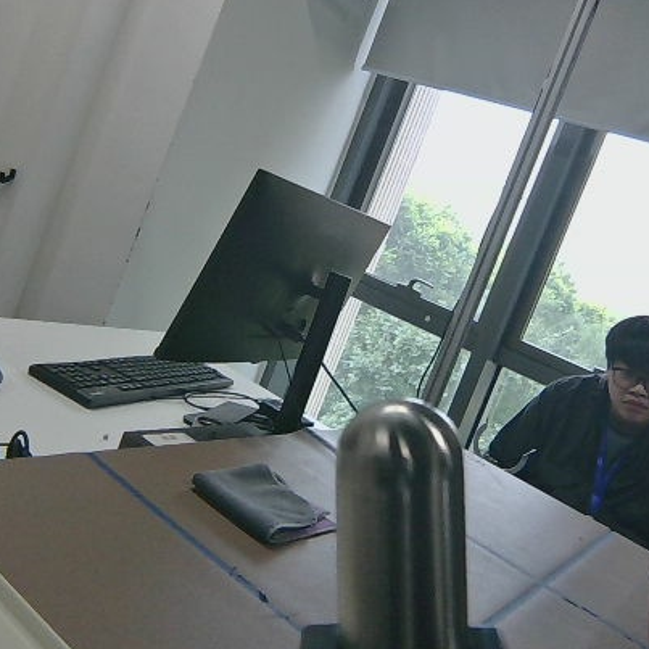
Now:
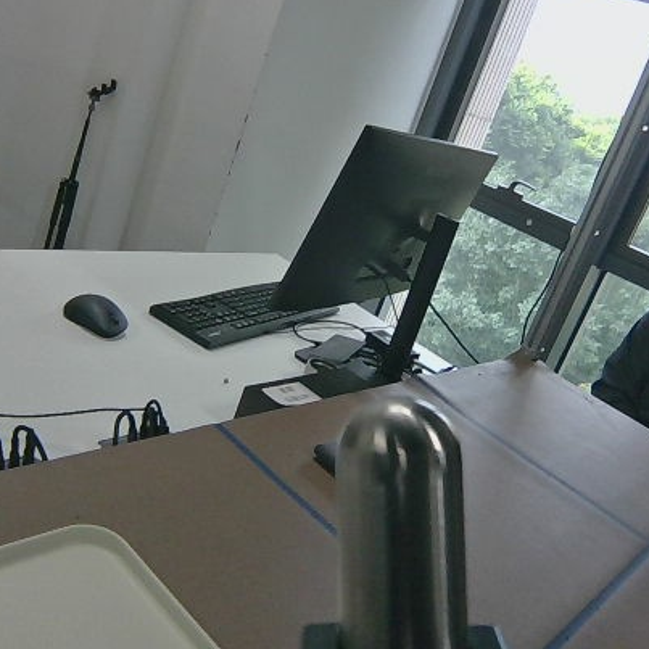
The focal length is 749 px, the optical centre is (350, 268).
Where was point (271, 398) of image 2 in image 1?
[151, 443]
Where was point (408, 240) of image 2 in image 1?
[302, 299]
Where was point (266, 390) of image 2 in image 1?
[147, 436]
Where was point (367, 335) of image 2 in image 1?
[260, 404]
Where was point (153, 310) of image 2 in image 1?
[33, 369]
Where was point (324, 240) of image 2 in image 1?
[213, 286]
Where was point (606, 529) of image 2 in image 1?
[494, 567]
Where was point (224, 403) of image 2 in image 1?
hidden
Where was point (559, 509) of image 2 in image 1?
hidden
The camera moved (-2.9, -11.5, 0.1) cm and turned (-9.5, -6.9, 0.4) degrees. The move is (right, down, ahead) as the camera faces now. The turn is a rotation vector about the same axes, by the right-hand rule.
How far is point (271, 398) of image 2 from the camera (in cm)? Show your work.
Match in image 1: (151, 443)
Lens distortion: small
Without the rotation = (151, 443) rotated by (9.5, 6.9, -0.4) degrees = (249, 314)
Parallax in y = 314 - 398 = -84 px
Pixels from centre = 314 - 268 = 46 px
Depth = (focal length * move down - pixels from centre * move ahead) / parallax = (749 * (-11.5) - 46 * 0.1) / (-84) = (-8613.5 - 4.6) / (-84) = -8618.1 / (-84) = 102.6 cm
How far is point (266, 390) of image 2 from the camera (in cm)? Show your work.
Match in image 1: (147, 436)
Lens distortion: small
Without the rotation = (147, 436) rotated by (9.5, 6.9, -0.4) degrees = (246, 308)
Parallax in y = 308 - 390 = -82 px
Pixels from centre = 308 - 268 = 40 px
Depth = (focal length * move down - pixels from centre * move ahead) / parallax = (749 * (-11.5) - 40 * 0.1) / (-82) = (-8613.5 - 4) / (-82) = -8617.5 / (-82) = 105.1 cm
